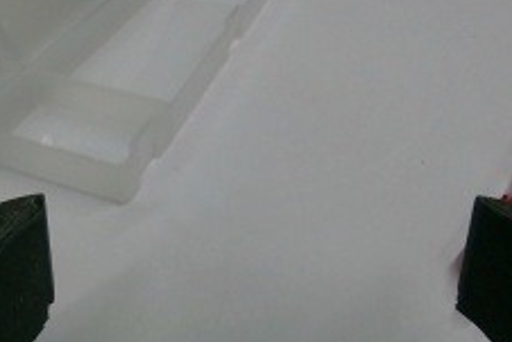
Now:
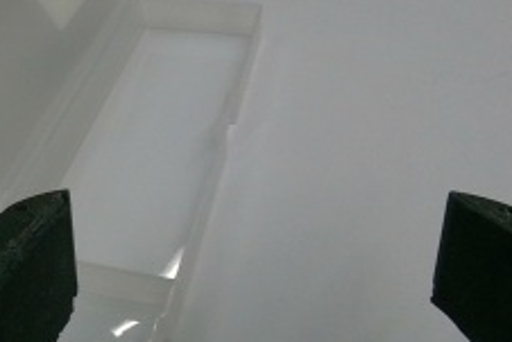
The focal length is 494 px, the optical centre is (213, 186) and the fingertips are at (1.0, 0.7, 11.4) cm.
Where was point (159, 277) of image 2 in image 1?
[156, 99]
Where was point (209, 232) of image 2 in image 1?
[203, 100]
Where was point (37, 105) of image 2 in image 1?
out of view
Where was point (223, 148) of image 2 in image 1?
[225, 54]
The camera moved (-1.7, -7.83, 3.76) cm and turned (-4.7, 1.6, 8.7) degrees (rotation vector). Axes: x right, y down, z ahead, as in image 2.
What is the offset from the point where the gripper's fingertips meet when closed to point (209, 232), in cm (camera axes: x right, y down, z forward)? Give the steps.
In image 1: (203, 100)
Lens distortion: small
Corrected for the turn = (203, 100) rotated by (4.7, -1.6, -8.7) degrees = (173, 61)
Disparity in y = 61 - 232 = -171 px
Pixels from centre = 61 - 186 = -125 px
Depth = (focal length · move down - pixels from centre · move ahead) / disparity = (494 · (-7.83) - (-125) · 3.76) / (-171) = (-3868.02 - (-470)) / (-171) = -3398.02 / (-171) = 19.9 cm
Right of the camera = (x - centre x) · depth / focal length = (209 - 213) · 19.9 / 494 = -0.2 cm
Down from the camera = (y - centre y) · depth / focal length = (232 - 186) · 19.9 / 494 = 1.9 cm
From the fingertips = (right, down, depth) - fingertips = (-0.2, 1.9, 19.9) - (1.0, 0.7, 11.4) = (-1.2, 1.2, 8.5) cm
Between the fingers? no
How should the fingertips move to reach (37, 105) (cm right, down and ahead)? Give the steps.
In image 1: out of view, so can't triangulate
Depth by eye ≈ 21.4 cm
Right of the camera = (x - centre x) · depth / focal length = (37 - 213) · 21.4 / 494 = -7.6 cm
Down from the camera = (y - centre y) · depth / focal length = (105 - 186) · 21.4 / 494 = -3.5 cm
From the fingertips = (right, down, depth) - fingertips = (-7.6, -3.5, 21.4) - (1.0, 0.7, 11.4) = (-8.6, -4.2, 10.0) cm
Between the fingers? no
